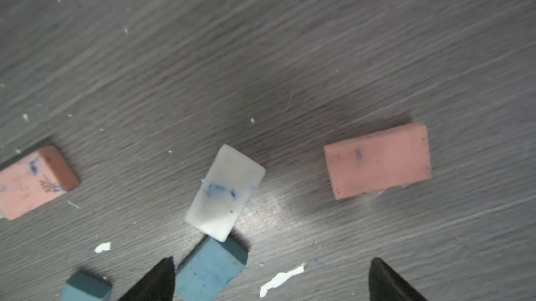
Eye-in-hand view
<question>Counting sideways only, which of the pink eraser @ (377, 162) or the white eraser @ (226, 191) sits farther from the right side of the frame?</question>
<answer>the white eraser</answer>
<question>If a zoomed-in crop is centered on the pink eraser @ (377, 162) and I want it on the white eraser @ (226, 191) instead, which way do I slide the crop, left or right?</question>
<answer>left</answer>
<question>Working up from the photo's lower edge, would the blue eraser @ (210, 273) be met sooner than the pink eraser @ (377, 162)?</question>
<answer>yes</answer>
